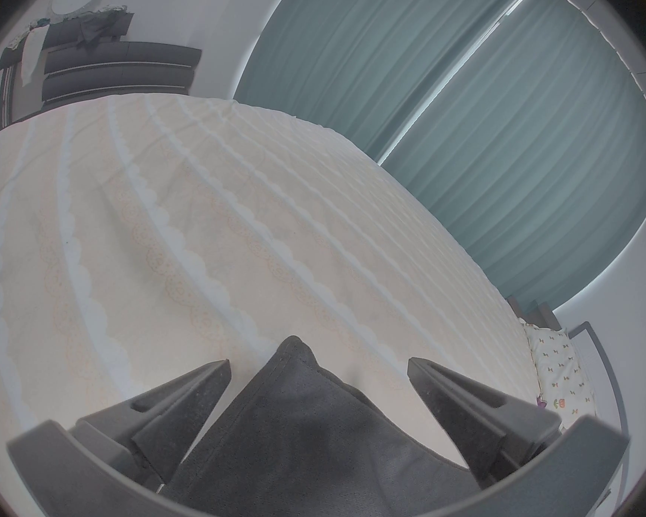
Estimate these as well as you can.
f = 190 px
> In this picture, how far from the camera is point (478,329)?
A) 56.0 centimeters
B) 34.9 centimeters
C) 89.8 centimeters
B) 34.9 centimeters
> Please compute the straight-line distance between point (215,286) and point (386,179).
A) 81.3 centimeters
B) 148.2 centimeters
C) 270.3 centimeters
A) 81.3 centimeters
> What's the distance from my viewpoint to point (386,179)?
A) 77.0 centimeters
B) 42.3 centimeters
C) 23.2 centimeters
A) 77.0 centimeters
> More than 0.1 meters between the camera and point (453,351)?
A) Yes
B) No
A) Yes
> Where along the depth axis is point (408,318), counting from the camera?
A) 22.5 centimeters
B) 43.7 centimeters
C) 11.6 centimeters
A) 22.5 centimeters
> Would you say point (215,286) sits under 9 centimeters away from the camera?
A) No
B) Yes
A) No
